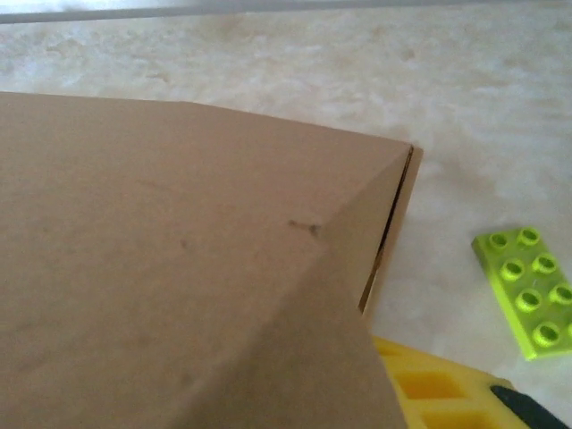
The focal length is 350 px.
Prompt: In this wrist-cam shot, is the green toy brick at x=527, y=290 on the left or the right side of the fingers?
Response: That's right.

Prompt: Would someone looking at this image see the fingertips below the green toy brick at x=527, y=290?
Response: Yes.

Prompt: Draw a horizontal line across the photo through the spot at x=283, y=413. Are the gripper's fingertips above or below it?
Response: In the photo, the gripper's fingertips are above the spot at x=283, y=413.

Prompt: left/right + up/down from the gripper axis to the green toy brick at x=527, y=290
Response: It's 11.4 cm right and 3.0 cm down.

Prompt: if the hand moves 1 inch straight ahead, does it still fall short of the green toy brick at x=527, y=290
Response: yes

